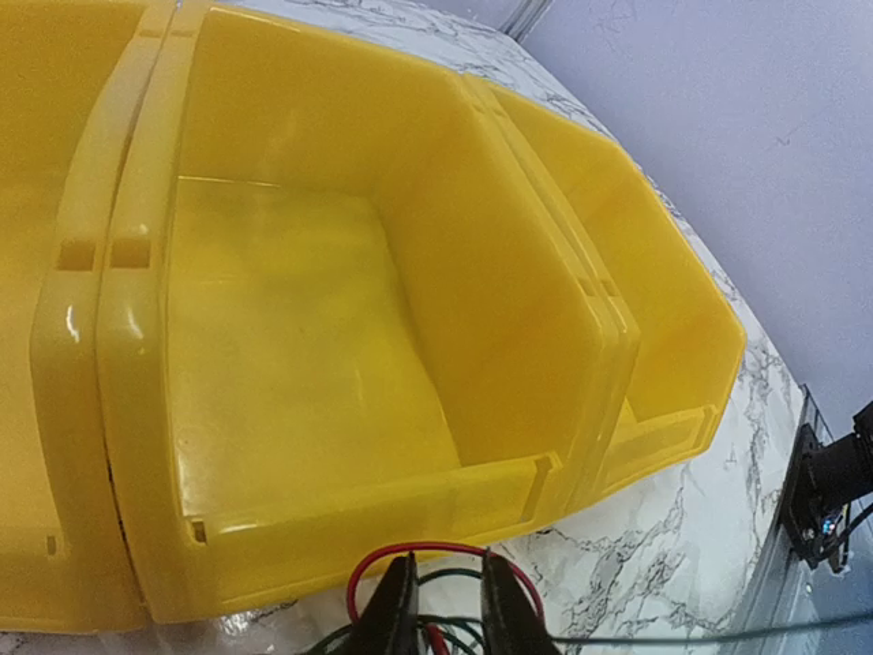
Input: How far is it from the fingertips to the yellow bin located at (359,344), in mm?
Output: Distance from the fingertips to the yellow bin located at (359,344): 99 mm.
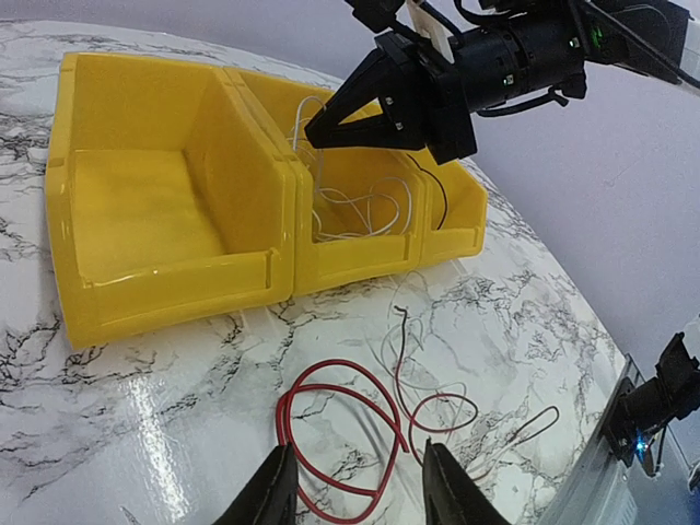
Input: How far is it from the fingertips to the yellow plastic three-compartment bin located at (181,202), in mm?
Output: Distance from the fingertips to the yellow plastic three-compartment bin located at (181,202): 214 mm.
